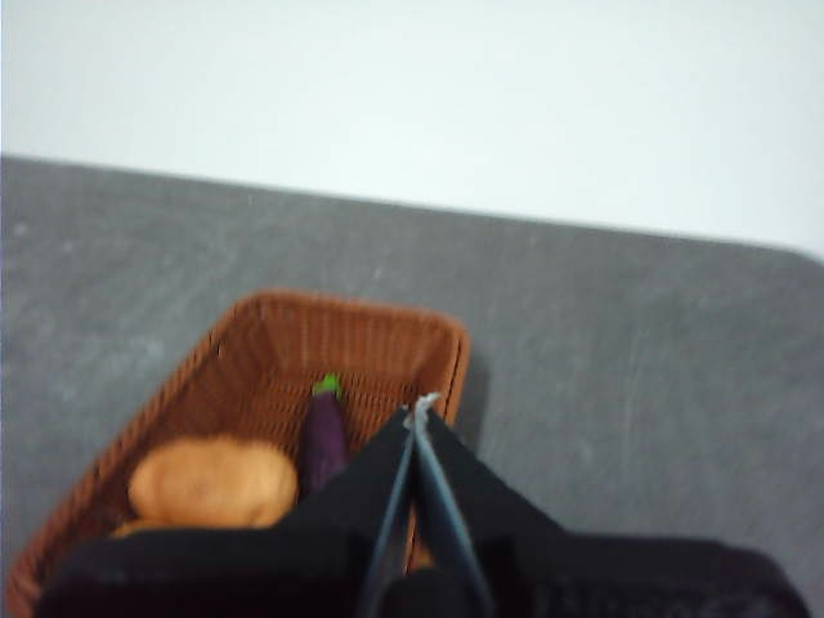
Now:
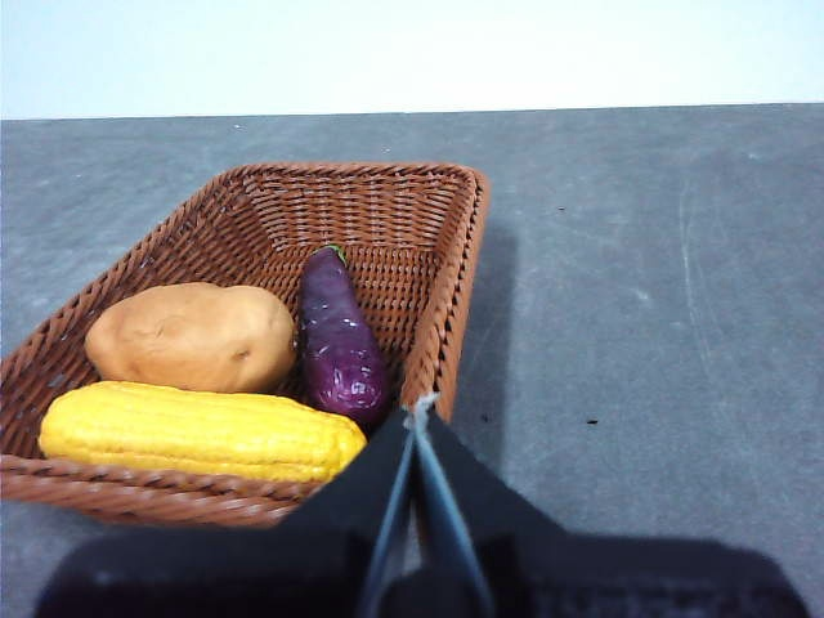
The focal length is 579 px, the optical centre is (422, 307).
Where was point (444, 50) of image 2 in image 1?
[447, 158]
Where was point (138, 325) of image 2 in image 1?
[175, 485]
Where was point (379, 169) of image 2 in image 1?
[377, 310]
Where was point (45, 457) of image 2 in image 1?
hidden
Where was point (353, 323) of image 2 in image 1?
hidden
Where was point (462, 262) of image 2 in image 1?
hidden
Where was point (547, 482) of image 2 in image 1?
out of view
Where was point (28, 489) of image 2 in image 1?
out of view
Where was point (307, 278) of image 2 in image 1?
[308, 425]
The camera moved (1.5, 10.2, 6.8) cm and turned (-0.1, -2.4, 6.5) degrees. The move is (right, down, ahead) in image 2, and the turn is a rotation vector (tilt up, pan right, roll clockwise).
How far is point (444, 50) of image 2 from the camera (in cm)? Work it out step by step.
In image 1: (447, 158)
Lens distortion: small
Corrected for the turn = (447, 158) rotated by (0.1, 2.4, -6.5) degrees = (454, 153)
Shift in y = 153 - 50 = 103 px
Pixels from centre = 153 - 307 = -154 px
Depth = (focal length × move down - pixels from centre × move ahead) / shift = (579 × 10.2 - (-154) × 6.8) / 103 = (5905.8 - (-1047.2)) / 103 = 6953 / 103 = 67.5 cm
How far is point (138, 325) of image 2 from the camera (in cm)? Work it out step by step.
In image 1: (175, 485)
Lens distortion: small
Corrected for the turn = (175, 485) rotated by (0.1, 2.4, -6.5) degrees = (224, 506)
Shift in y = 506 - 325 = 181 px
Pixels from centre = 506 - 307 = 199 px
Depth = (focal length × move down - pixels from centre × move ahead) / shift = (579 × 10.2 - 199 × 6.8) / 181 = (5905.8 - 1353.2) / 181 = 4552.6 / 181 = 25.2 cm
